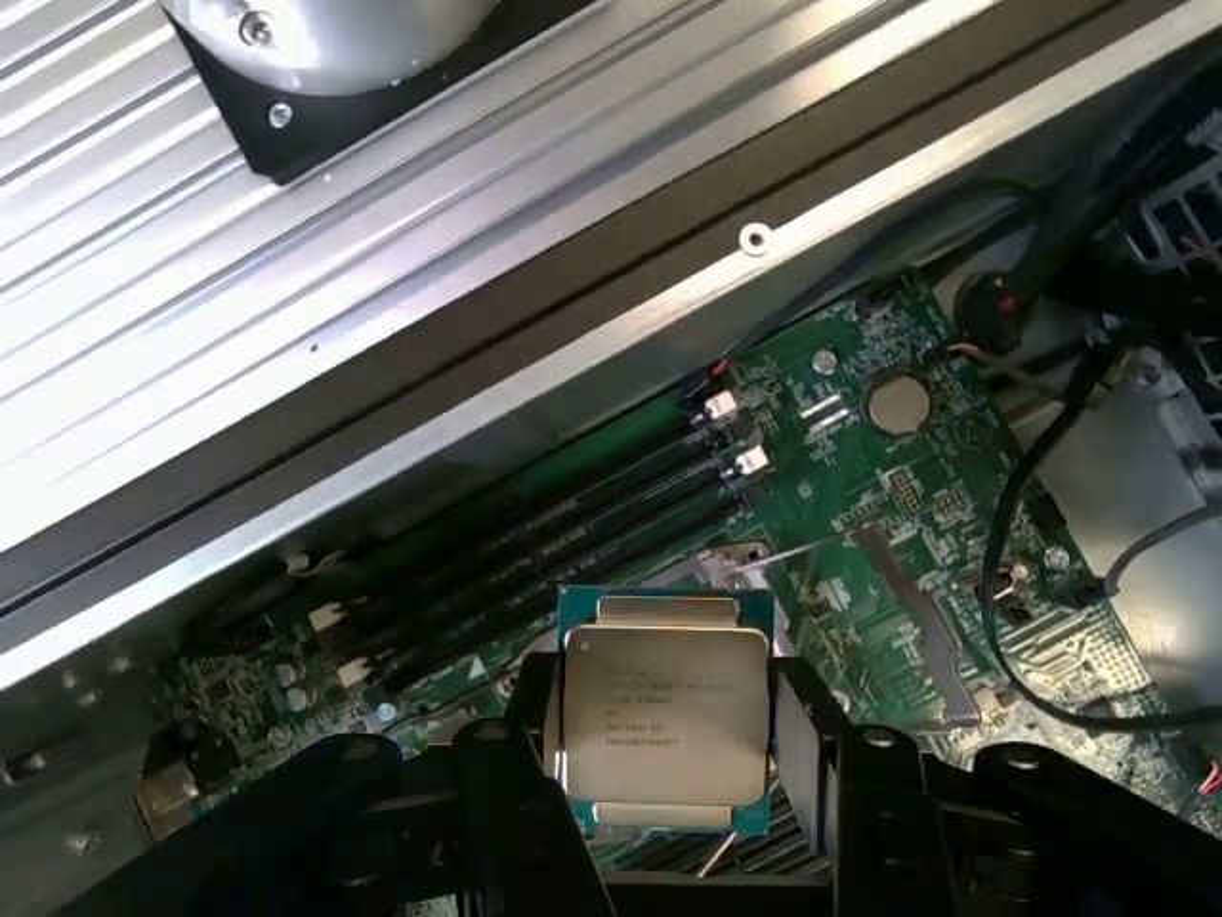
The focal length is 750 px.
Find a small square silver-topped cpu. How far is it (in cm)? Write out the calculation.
Position in the image: (663, 698)
Edges: (666, 608), (666, 805)
Size in the image = 805 - 608 = 197 px
Real size ≈ 3.6 cm
Distance from the camera = focal length * real size / size in the image = 750 * 3.6 / 197 = 13.7 cm
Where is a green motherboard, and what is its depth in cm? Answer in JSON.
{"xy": [829, 478], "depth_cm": 25.9}
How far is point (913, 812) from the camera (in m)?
0.08
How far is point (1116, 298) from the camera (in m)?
0.25
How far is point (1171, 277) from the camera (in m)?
0.23
